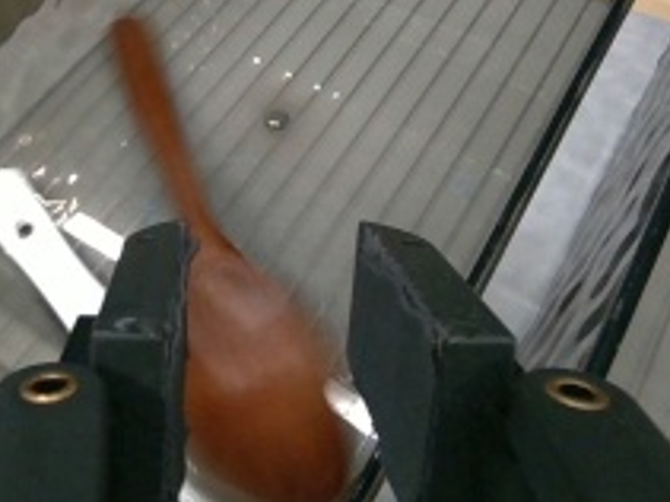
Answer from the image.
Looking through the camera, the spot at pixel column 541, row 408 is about 2.8in away.
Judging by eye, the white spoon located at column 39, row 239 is 7.7in from the camera.
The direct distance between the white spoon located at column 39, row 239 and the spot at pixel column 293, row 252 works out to 3.0in.
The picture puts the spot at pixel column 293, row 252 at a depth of 8.1in.
